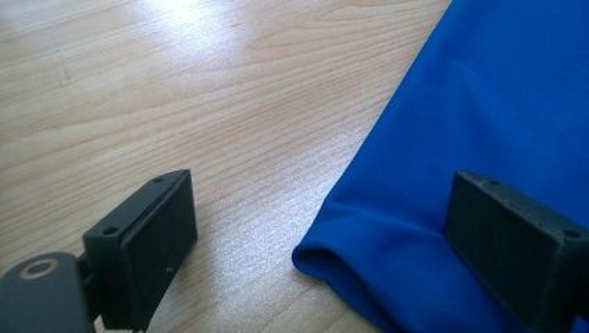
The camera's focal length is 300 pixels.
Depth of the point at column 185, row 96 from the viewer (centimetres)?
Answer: The camera is 12.9 cm from the point at column 185, row 96.
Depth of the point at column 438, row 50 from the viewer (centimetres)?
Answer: The camera is 12.6 cm from the point at column 438, row 50.
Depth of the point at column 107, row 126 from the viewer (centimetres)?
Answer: The camera is 12.1 cm from the point at column 107, row 126.
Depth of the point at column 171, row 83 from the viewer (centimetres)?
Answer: The camera is 13.2 cm from the point at column 171, row 83.
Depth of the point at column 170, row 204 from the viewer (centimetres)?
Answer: The camera is 7.5 cm from the point at column 170, row 204.
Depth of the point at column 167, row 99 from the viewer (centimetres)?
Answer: The camera is 12.8 cm from the point at column 167, row 99.
